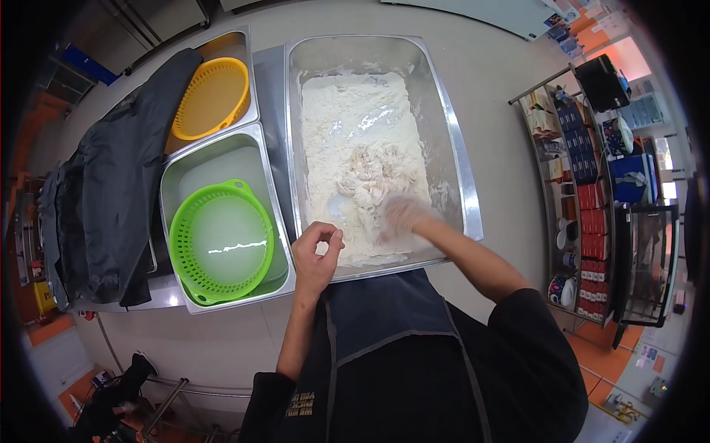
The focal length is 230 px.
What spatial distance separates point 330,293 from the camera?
39.2 cm

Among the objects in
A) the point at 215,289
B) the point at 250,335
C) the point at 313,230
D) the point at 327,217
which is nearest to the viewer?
the point at 313,230

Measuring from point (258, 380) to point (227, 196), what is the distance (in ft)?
1.202

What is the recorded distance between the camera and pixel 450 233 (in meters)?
0.359

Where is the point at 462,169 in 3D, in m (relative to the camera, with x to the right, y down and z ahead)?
(0.298, -0.167, 0.567)

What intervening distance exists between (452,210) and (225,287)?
19.91 inches

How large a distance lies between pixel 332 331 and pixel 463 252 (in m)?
0.239

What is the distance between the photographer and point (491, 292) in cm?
32.2

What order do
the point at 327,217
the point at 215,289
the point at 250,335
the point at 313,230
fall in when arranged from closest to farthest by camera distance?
1. the point at 313,230
2. the point at 215,289
3. the point at 327,217
4. the point at 250,335

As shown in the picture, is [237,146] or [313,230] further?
[237,146]

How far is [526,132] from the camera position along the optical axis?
1487 mm

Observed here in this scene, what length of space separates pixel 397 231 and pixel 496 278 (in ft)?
0.645

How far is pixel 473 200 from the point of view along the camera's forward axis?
0.572 m

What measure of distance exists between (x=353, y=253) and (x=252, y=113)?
359 mm

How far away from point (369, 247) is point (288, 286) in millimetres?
198

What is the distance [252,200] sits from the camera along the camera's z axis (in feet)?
1.355

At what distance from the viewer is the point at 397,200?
1.414 feet

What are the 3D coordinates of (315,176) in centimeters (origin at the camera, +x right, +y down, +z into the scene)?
(-9.0, -12.1, 51.2)

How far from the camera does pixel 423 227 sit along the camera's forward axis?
1.209 feet

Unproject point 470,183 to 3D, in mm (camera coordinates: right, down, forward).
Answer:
(322, -130, 573)

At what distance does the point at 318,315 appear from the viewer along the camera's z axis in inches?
13.48

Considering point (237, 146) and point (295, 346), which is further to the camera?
point (237, 146)

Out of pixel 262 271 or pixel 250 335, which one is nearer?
pixel 262 271
